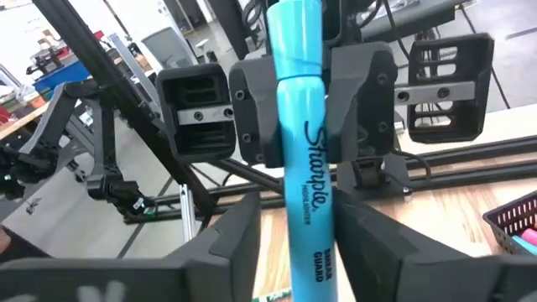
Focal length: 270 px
how much sideways and how much vertical for the gripper to target the blue marker at [294, 15]
In cm, please.
Answer: Left 0.3 centimetres, up 6.6 centimetres.
Compute the depth of the blue marker at [294, 15] in camera coordinates. In cm, please.
Answer: Approximately 8.8 centimetres.
